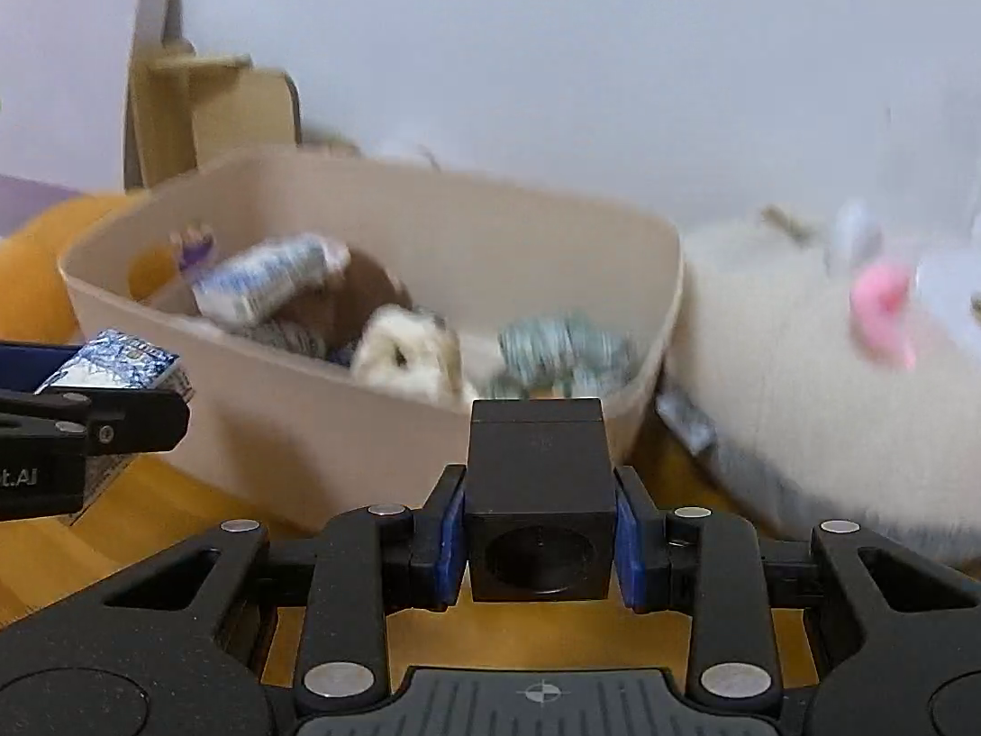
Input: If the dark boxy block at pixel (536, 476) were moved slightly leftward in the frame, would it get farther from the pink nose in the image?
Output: yes
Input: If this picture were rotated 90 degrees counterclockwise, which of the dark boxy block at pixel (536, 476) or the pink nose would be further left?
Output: the pink nose
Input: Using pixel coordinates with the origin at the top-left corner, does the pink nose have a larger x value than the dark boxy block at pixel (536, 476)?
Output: yes
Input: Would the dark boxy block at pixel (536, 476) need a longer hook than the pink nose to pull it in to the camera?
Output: no
